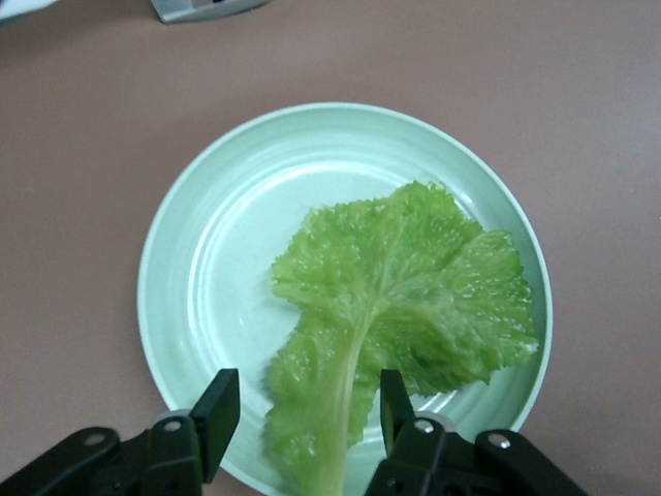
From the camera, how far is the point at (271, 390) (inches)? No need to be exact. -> ~7 inches
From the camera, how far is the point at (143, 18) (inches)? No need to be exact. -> ~10 inches
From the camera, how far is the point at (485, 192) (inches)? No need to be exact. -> ~9 inches
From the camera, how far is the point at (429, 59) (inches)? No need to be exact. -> ~11 inches
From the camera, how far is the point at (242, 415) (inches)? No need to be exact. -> ~7 inches
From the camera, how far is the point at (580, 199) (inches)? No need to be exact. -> ~10 inches
